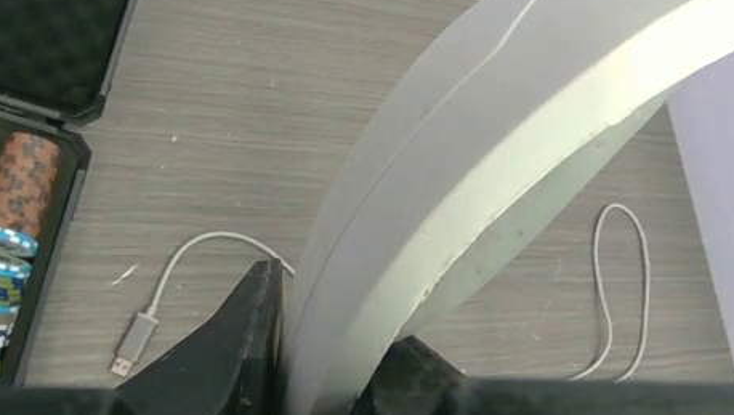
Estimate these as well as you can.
Between pixel (x=367, y=42) and pixel (x=252, y=120), the one closer to the camera is pixel (x=252, y=120).
Between pixel (x=330, y=82) and pixel (x=603, y=88), the one closer to the camera is pixel (x=603, y=88).
Between pixel (x=536, y=36) and pixel (x=124, y=95), the one closer to the camera is pixel (x=536, y=36).
In this image, the depth of pixel (x=202, y=354) is roughly 9.2 cm.
